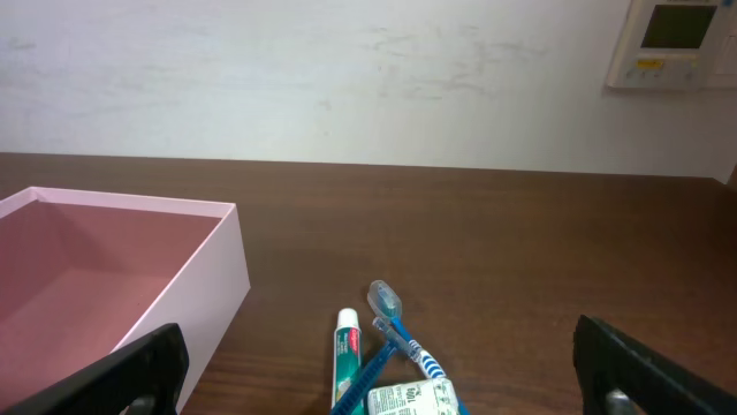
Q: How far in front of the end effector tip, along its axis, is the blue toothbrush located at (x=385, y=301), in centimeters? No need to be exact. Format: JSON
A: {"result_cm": 19}
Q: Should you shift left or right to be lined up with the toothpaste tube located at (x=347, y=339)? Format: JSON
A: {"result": "left"}
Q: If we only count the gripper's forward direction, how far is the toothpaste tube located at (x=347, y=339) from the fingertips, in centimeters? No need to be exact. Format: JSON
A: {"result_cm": 14}
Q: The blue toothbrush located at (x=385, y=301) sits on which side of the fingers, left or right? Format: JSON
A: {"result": "right"}
